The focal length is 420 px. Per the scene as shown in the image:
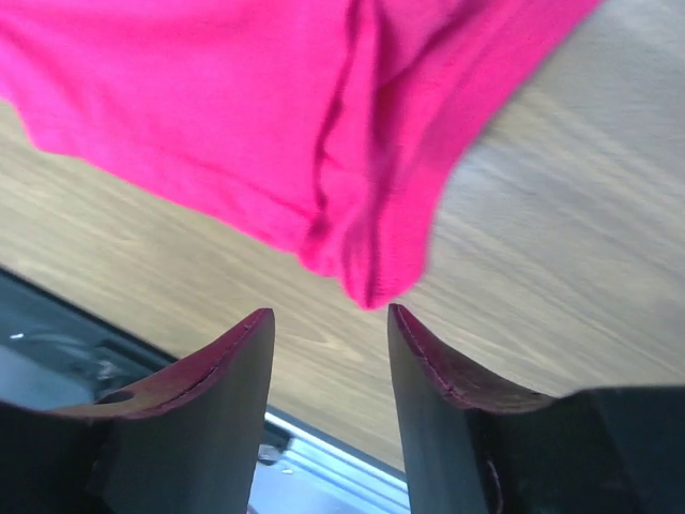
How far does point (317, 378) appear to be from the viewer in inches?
12.96

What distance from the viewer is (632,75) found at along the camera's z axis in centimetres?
15.6

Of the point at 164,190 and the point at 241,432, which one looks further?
the point at 164,190

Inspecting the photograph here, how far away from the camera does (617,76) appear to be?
0.515 ft

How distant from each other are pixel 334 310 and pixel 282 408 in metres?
0.146

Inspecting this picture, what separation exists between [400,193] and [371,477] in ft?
1.018

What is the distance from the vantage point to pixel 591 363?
0.809 feet

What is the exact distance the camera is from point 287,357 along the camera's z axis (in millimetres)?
321

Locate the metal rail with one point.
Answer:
[321,466]

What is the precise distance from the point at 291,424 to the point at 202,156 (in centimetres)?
26.8

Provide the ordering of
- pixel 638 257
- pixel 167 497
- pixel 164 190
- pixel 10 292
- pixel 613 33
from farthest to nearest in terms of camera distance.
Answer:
pixel 10 292 → pixel 164 190 → pixel 638 257 → pixel 613 33 → pixel 167 497

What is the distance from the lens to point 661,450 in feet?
0.101

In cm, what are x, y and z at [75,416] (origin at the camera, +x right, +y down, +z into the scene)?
(-2.6, 1.5, 4.1)

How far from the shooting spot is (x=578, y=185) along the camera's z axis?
0.608 ft

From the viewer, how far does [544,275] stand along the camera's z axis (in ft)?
0.716

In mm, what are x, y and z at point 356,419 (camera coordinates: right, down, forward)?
(10, 132, 351)

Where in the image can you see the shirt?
(236, 118)

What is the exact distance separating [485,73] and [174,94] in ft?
0.453

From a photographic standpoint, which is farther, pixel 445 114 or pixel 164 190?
pixel 164 190
